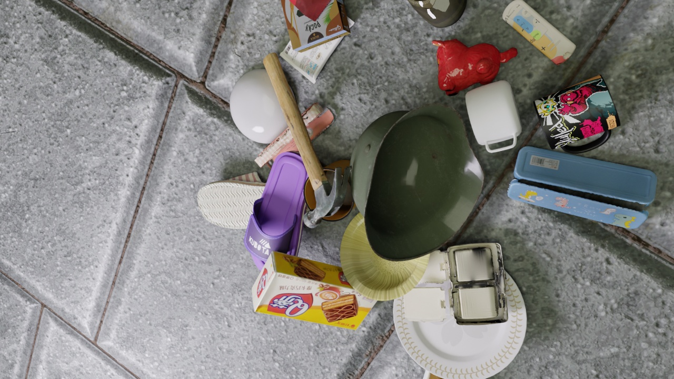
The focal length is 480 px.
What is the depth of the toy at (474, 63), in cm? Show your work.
Edge pixels: (437, 60), (517, 54)
Real span across the line of sight ≈ 12.9 cm
Apparent span = √((517 − 437)² + (60 − 54)²) = 80 px
Depth = focal length × real span ÷ apparent span = 480 × 12.9 ÷ 80 = 77.4 cm
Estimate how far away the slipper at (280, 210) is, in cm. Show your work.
Edge pixels: (280, 154), (261, 268)
Real span across the line of sight ≈ 22.5 cm
Apparent span = √((280 − 261)² + (268 − 154)²) = 116 px
Depth = focal length × real span ÷ apparent span = 480 × 22.5 ÷ 116 = 93.1 cm
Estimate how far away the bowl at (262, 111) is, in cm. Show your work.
Edge pixels: (243, 74), (270, 143)
Real span across the line of sight ≈ 14.7 cm
Apparent span = √((270 − 243)² + (143 − 74)²) = 74 px
Depth = focal length × real span ÷ apparent span = 480 × 14.7 ÷ 74 = 95.4 cm
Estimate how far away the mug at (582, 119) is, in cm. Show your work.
Edge pixels: (544, 132), (614, 104)
Real span across the line of sight ≈ 11.7 cm
Apparent span = √((614 − 544)² + (132 − 104)²) = 75 px
Depth = focal length × real span ÷ apparent span = 480 × 11.7 ÷ 75 = 74.9 cm
